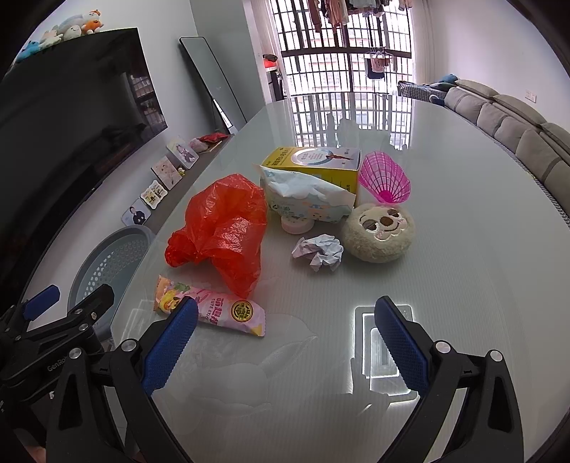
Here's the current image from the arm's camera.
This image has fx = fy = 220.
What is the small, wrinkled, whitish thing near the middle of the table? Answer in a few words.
A crumpled piece of paper

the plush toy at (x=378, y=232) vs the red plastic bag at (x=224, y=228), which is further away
the plush toy

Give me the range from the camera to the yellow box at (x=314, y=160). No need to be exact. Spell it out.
two hundred fifty-one millimetres

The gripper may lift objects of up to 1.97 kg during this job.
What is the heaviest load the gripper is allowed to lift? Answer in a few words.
Up to 1.97 kg

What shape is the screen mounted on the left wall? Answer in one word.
Rectangular

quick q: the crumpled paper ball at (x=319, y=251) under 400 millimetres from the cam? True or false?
true

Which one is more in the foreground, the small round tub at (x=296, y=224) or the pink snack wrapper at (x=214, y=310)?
the pink snack wrapper

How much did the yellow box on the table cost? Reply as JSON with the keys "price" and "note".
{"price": null, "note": "The price can't be told from the photo."}

